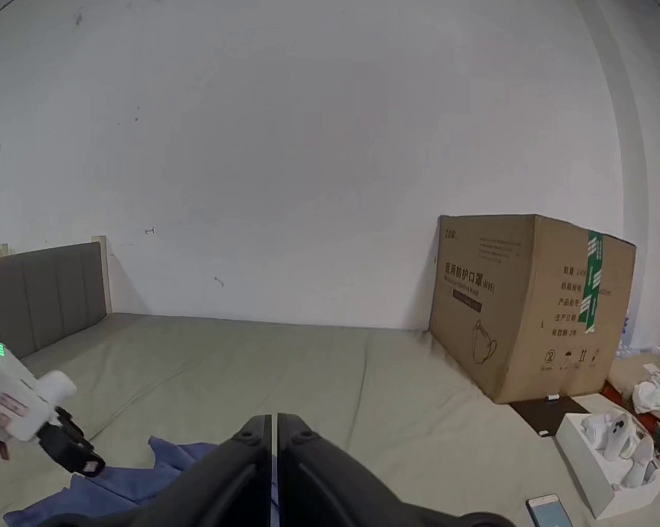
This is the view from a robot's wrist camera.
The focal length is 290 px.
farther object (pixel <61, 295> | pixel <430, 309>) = pixel <430, 309>
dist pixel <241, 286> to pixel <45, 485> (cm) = 102.2
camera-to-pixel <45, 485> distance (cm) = 21.5
